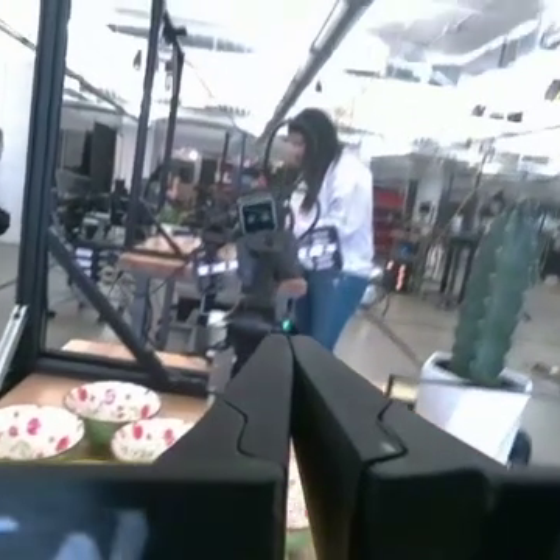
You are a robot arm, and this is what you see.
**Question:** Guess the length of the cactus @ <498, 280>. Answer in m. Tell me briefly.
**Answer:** The real-world length of the cactus @ <498, 280> comes to approximately 0.215 m.

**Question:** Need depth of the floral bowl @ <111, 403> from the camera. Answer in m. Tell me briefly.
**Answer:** Relative to the camera, the floral bowl @ <111, 403> sits at a depth of 0.650 m.

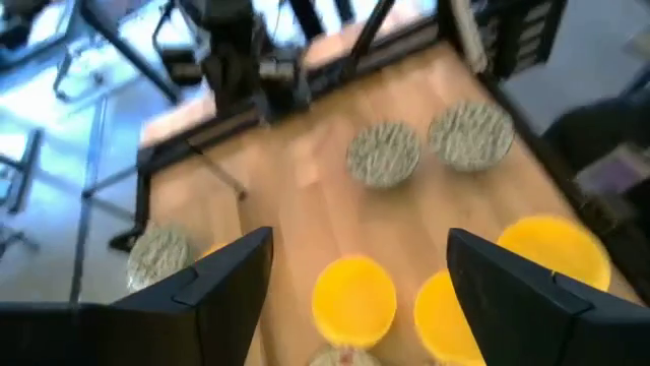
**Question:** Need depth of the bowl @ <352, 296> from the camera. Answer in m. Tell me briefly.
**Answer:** Relative to the camera, the bowl @ <352, 296> sits at a depth of 0.490 m.

